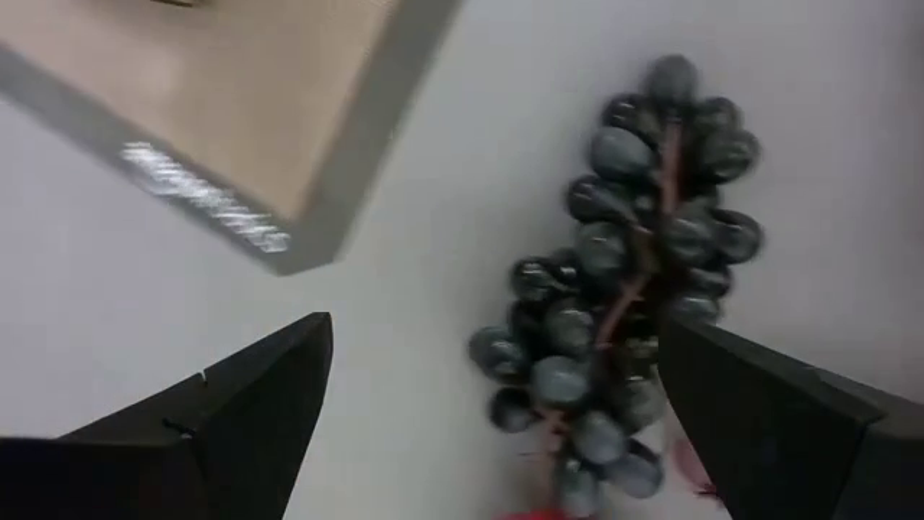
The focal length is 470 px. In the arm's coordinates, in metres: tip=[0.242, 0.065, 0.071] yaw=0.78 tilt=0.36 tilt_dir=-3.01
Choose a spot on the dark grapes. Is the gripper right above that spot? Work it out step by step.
Dark grapes: at (621, 318)
Spot straight below the gripper: (530, 295)
Gap right in the image ~ 0.028 m
Gap up in the image ~ -0.006 m
Image right, in the arm's axes = (cos(yaw), sin(yaw)) = (cos(0.78), sin(0.78)) = (0.711, 0.703)
Image up, in the arm's axes = (-sin(yaw), cos(yaw)) = (-0.703, 0.711)
Move = gap right * image right + gap up * image up = 0.028 * (0.711, 0.703) + (-0.006) * (-0.703, 0.711) = (0.024, 0.015) m
New position = tip + move = (0.242, 0.065) + (0.024, 0.015) = (0.266, 0.080) m
Length of the move = sqrt(0.024**2 + 0.015**2) = 0.028 m
Lined up (within 0.02 m)? 0.028 >= 0.02, so no
